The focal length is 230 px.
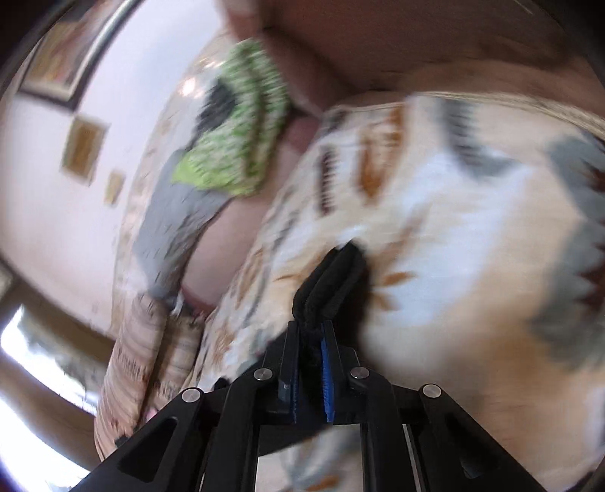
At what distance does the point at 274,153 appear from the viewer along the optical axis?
1.960 feet

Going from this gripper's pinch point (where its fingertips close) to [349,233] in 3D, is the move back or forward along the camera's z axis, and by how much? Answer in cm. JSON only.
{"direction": "forward", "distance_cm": 11.2}

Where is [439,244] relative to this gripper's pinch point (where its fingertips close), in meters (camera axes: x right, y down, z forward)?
(0.085, -0.051, 0.001)

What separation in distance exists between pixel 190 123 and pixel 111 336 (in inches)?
63.13

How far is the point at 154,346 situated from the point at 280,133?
742mm

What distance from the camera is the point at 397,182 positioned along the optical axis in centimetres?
19.9

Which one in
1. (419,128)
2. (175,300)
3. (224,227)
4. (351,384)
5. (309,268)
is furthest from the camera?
(175,300)

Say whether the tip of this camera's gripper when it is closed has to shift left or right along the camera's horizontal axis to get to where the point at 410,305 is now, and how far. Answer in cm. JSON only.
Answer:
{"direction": "right", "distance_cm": 6.5}

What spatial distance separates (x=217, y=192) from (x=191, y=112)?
45.2 cm

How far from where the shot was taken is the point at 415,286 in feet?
0.446

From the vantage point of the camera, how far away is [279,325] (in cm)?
26.9

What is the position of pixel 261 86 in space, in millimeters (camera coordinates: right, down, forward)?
(-117, -494, 488)

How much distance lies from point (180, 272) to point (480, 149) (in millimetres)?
918

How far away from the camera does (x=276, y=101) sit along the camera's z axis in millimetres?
519

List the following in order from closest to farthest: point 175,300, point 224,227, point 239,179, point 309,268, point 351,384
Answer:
point 351,384
point 309,268
point 239,179
point 224,227
point 175,300

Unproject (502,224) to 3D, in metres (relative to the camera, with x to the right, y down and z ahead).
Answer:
(0.108, -0.024, 0.092)

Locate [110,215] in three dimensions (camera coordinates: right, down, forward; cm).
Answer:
(-99.5, -26.8, 86.8)

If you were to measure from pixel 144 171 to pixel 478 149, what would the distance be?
1141 millimetres

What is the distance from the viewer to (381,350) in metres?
0.136

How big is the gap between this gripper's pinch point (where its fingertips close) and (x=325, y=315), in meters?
0.014

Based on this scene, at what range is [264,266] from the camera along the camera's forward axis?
461 mm

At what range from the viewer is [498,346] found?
75mm

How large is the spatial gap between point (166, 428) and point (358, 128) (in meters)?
0.396

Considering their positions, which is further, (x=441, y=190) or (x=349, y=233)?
(x=349, y=233)

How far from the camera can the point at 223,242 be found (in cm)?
72.9

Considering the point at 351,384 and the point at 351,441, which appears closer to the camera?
the point at 351,384

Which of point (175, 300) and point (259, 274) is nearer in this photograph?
point (259, 274)
